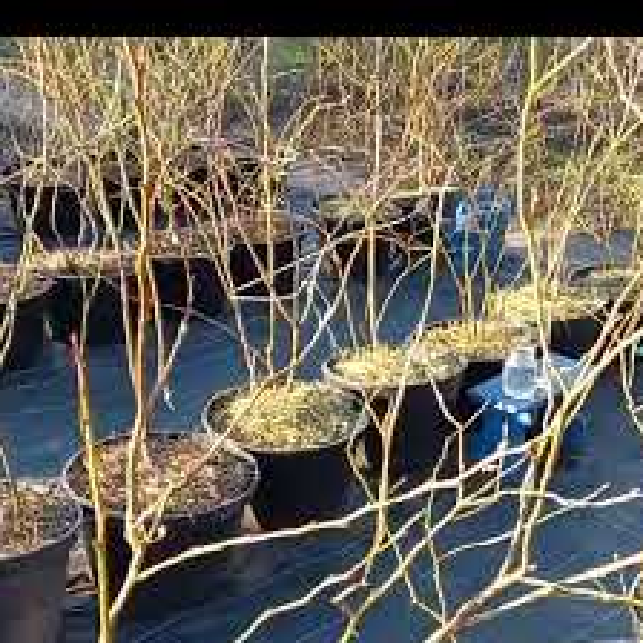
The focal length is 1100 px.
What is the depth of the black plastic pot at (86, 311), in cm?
407.8
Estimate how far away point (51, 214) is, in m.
5.40
